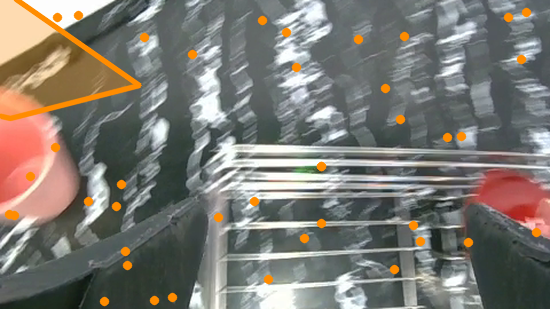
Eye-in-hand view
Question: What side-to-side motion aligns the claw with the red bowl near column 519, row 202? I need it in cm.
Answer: 17.4 cm to the right

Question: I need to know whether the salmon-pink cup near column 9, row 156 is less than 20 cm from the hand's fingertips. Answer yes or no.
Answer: no

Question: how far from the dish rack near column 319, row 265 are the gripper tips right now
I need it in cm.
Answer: about 34.0 cm

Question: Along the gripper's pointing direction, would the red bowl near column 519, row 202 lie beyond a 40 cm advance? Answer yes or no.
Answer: no

